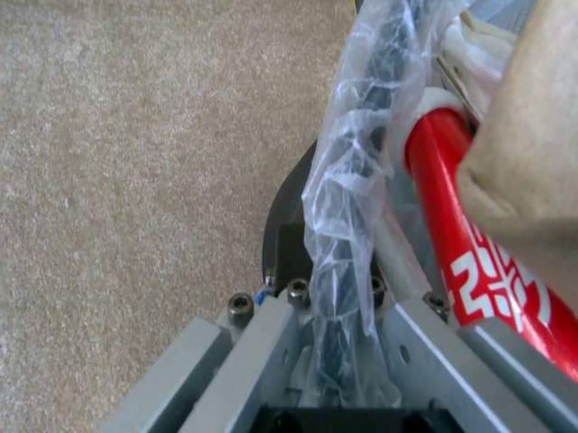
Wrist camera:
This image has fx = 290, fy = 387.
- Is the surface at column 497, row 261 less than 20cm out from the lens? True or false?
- true
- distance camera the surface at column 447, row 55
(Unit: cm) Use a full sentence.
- The distance between the lens and the surface at column 447, row 55 is 14.6cm.
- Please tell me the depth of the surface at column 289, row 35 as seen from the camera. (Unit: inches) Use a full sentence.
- The distance from the camera to the surface at column 289, row 35 is 18.4in.
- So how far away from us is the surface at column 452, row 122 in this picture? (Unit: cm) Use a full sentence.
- Looking through the camera, the surface at column 452, row 122 is about 14.9cm away.
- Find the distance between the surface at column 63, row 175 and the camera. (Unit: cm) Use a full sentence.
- The surface at column 63, row 175 is at a depth of 35.2cm.
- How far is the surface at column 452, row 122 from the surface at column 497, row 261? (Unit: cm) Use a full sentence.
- From the surface at column 452, row 122 to the surface at column 497, row 261 it is 5.7cm.
